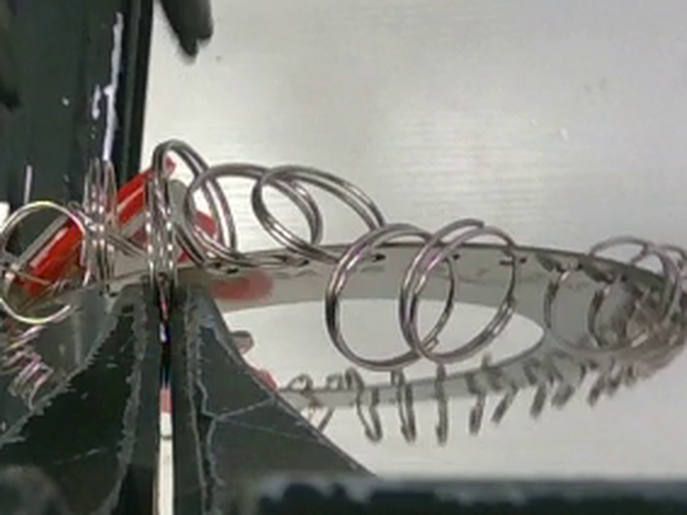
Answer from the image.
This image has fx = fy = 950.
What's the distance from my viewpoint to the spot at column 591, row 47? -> About 39.1 cm
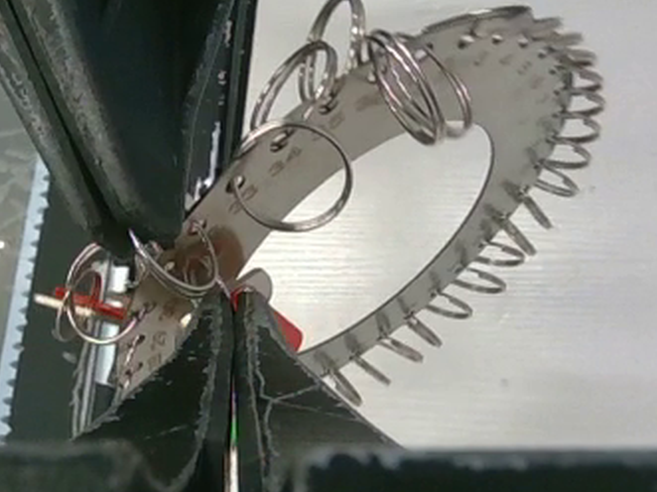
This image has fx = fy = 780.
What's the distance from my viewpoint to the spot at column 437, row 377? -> About 39.4 cm
